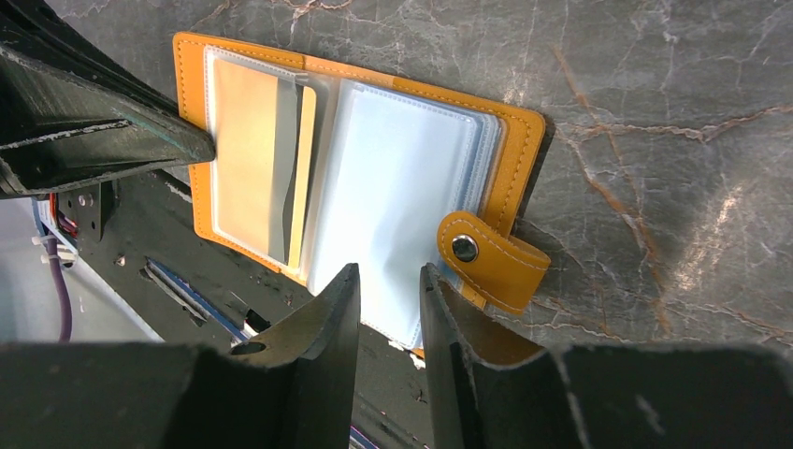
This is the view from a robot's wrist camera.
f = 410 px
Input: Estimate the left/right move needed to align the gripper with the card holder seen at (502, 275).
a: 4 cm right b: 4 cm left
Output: a
